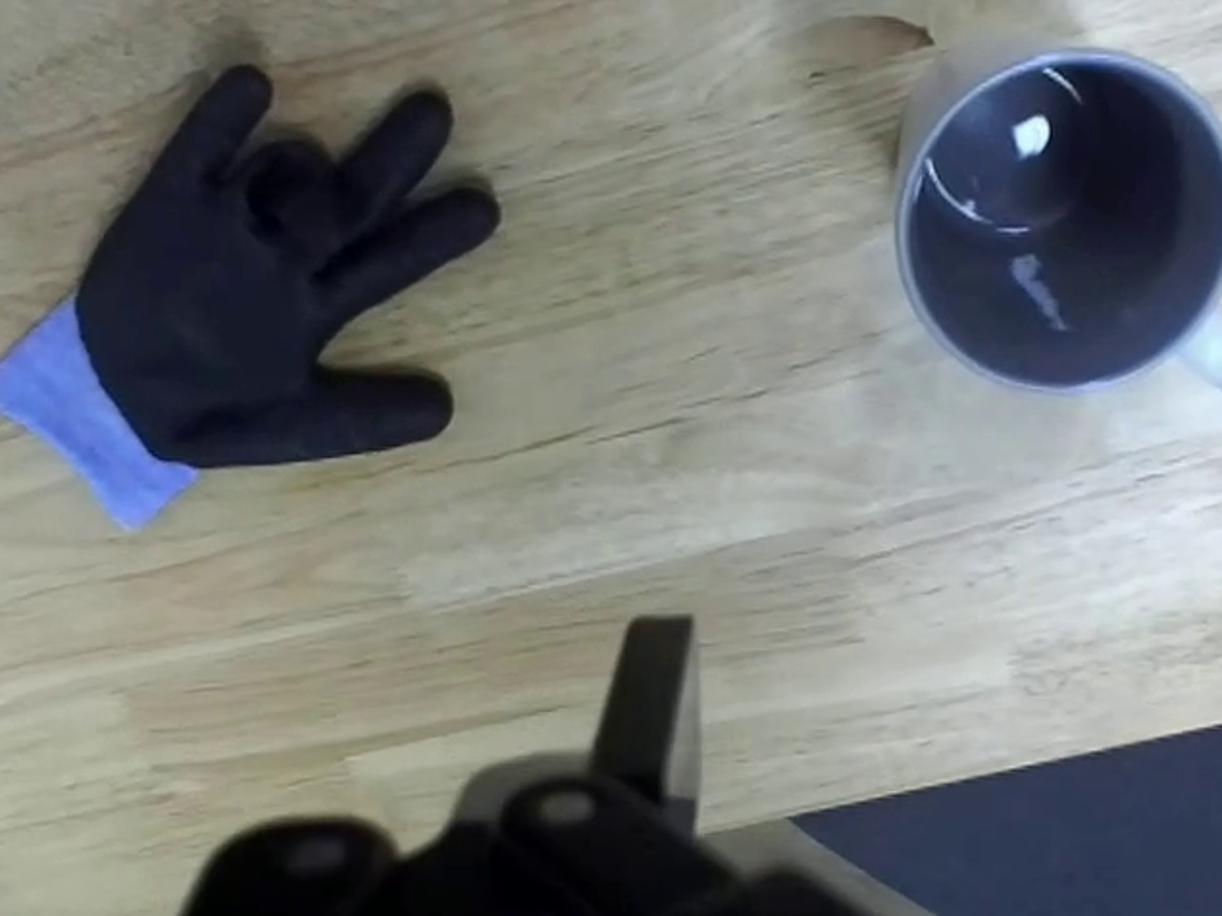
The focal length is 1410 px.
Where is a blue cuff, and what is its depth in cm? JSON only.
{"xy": [37, 383], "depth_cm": 48.6}
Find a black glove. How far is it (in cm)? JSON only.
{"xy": [260, 243], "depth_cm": 45.4}
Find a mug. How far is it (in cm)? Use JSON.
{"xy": [1072, 201], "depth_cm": 45.6}
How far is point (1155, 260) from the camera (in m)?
0.386
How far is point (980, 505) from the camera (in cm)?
51.1
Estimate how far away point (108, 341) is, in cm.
47.2
